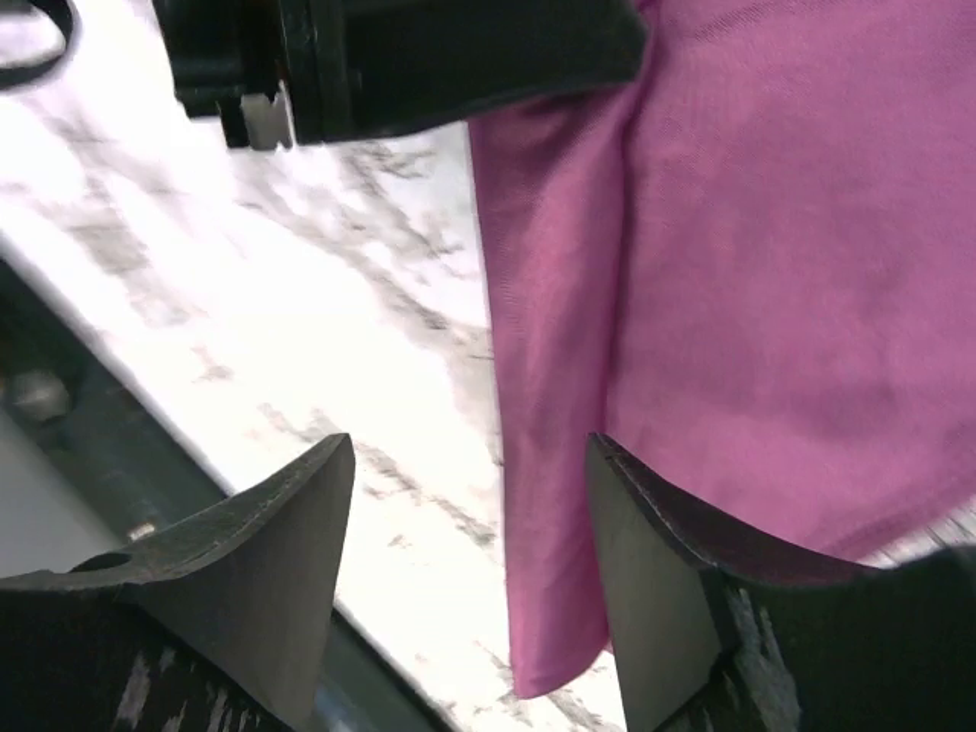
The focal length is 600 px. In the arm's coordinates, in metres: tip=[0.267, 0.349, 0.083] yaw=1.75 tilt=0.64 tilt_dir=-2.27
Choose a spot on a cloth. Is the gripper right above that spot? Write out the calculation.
Cloth: pixel (729, 240)
Spot straight below the gripper: (538, 378)
Offset right in the image ≈ 0.049 m
Offset up in the image ≈ 0.043 m
Image right, in the arm's axes = (cos(yaw), sin(yaw)) = (cos(1.75), sin(1.75)) = (-0.178, 0.984)
Image up, in the arm's axes = (-sin(yaw), cos(yaw)) = (-0.984, -0.178)
Move = offset right × image right + offset up × image up = 0.049 × (-0.178, 0.984) + 0.043 × (-0.984, -0.178) = (-0.051, 0.041) m
Goal = tip + move = (0.267, 0.349) + (-0.051, 0.041) = (0.216, 0.390) m
Distance to move = √((-0.051)² + 0.041²) = 0.065 m
Lined up (within 0.02 m)? 0.065 ≥ 0.02, so no
